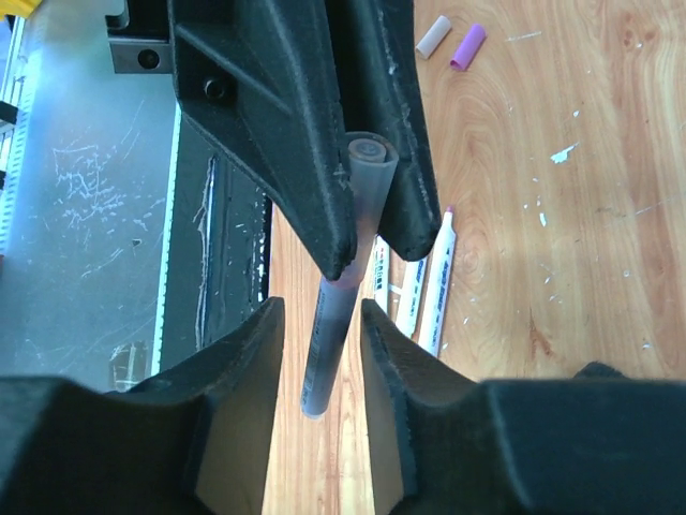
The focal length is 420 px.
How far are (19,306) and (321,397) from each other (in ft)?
1.84

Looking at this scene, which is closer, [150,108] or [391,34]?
[391,34]

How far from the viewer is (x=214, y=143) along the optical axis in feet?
0.38

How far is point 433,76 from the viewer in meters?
0.32

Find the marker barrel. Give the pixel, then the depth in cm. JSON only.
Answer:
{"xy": [341, 306], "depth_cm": 11.6}

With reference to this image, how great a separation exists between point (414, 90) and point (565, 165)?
21.2cm

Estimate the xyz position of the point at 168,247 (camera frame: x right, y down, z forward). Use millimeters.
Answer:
(-172, -7, 418)

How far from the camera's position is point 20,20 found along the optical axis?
0.73 metres

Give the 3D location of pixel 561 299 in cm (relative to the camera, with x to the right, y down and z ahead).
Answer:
(13.0, 2.7, 24.4)

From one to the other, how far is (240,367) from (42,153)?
2.201 ft

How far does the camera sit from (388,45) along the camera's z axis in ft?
0.28

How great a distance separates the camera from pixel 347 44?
8.9 centimetres

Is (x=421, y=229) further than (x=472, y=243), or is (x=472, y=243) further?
(x=472, y=243)

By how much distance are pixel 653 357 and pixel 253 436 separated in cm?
22.3

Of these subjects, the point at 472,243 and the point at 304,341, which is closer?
the point at 472,243

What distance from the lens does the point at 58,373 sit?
1.529ft

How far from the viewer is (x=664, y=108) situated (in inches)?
9.37

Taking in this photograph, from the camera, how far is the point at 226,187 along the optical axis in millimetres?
396
